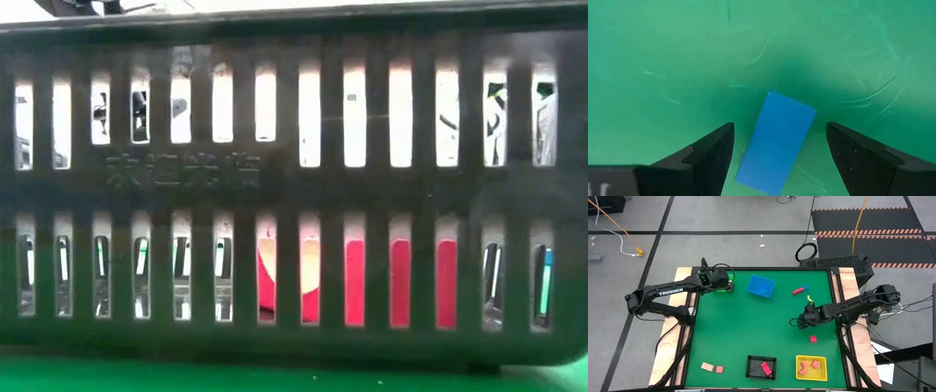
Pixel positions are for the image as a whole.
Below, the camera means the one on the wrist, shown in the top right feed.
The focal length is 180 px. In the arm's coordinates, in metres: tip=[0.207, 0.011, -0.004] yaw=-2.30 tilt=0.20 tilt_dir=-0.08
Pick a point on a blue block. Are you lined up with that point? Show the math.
Blue block: at (775, 142)
Where the gripper would land: (779, 128)
Gap right in the picture ≈ -0.002 m
Gap up in the picture ≈ -0.008 m
Picture right, in the arm's axes = (cos(yaw), sin(yaw)) = (cos(-2.30), sin(-2.30)) = (-0.666, -0.746)
Picture up, in the arm's axes = (-sin(yaw), cos(yaw)) = (0.746, -0.666)
Move = gap right · picture right + gap up · picture up = -0.002 · (-0.666, -0.746) + (-0.008) · (0.746, -0.666) = (-0.005, 0.007) m
Target = tip + move = (0.207, 0.011) + (-0.005, 0.007) = (0.202, 0.018) m
Distance to move = √((-0.005)² + 0.007²) = 0.009 m
Lined up (within 0.02 m)? 0.009 < 0.02, so yes
